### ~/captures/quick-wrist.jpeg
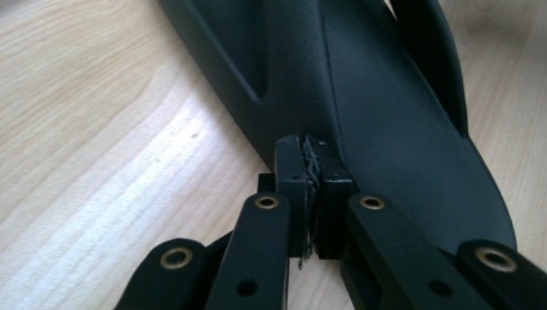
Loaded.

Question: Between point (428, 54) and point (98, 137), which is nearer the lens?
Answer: Point (98, 137).

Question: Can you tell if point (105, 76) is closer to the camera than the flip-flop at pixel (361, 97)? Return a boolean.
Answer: True

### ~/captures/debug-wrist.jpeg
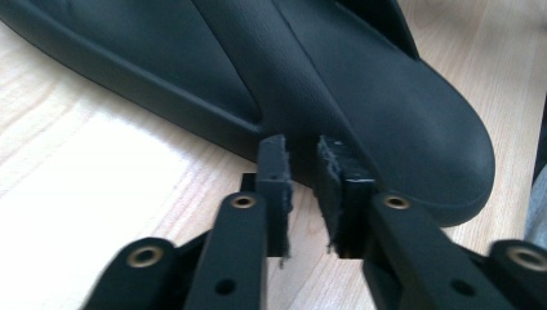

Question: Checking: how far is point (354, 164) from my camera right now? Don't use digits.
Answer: Eighty millimetres.

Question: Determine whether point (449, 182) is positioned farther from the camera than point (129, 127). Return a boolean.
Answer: True

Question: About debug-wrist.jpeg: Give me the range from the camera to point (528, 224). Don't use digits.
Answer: One hundred eighty-three millimetres.

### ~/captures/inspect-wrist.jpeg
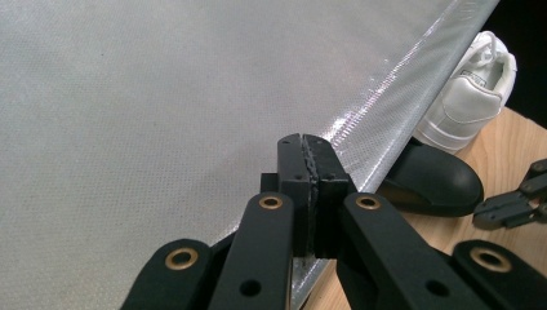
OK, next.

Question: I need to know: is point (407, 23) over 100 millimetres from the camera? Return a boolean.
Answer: True

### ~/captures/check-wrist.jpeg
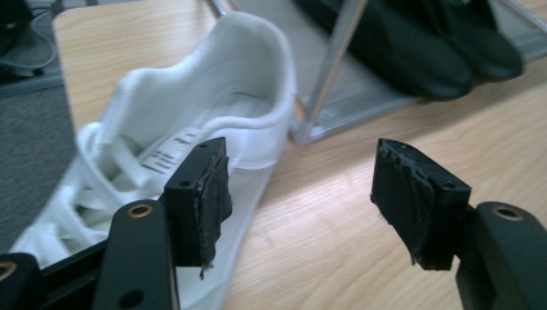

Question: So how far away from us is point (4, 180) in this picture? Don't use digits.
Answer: Eight hundred thirty-two millimetres.

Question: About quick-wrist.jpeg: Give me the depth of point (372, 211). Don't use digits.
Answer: Seventy millimetres.

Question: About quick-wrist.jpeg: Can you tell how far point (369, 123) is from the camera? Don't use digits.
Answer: One hundred fifty-five millimetres.

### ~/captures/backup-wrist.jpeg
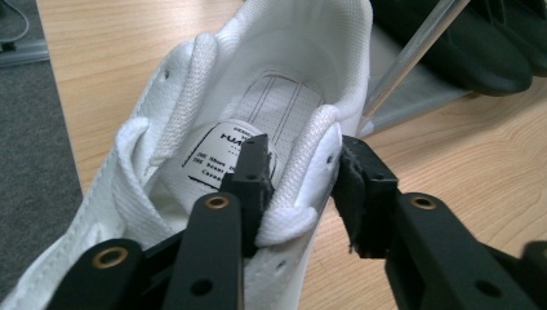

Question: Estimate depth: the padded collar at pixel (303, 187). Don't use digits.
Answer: Eighty-nine millimetres.

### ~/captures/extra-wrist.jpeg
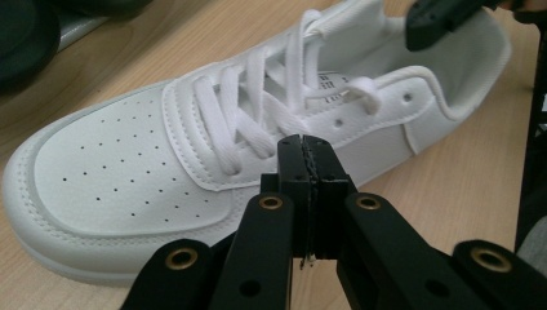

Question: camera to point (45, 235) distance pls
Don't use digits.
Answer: One hundred eleven millimetres.

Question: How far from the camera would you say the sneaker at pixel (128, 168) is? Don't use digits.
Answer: One hundred twenty-six millimetres.

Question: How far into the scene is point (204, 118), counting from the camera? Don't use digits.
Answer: One hundred twenty-eight millimetres.

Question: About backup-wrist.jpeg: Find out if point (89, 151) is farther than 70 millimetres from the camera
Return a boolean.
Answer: True

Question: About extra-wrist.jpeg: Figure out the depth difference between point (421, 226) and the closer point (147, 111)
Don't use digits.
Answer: Seventy-five millimetres.

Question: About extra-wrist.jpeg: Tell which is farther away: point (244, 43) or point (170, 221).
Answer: Point (244, 43).

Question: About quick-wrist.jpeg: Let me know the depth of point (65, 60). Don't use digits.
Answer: One hundred twenty-six millimetres.

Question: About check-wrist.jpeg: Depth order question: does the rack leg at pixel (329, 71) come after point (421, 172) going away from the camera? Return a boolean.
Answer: True

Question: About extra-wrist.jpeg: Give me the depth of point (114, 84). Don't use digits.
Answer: One hundred ninety-four millimetres.

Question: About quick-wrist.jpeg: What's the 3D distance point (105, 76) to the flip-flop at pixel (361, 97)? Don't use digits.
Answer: One hundred thirty-two millimetres.

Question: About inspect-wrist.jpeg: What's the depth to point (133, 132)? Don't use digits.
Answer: One hundred twenty-five millimetres.

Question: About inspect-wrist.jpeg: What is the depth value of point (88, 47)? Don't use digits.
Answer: One hundred forty millimetres.

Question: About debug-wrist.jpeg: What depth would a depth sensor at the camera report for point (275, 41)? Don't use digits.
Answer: Ninety-six millimetres.

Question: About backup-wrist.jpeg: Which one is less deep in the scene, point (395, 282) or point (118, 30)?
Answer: Point (395, 282).

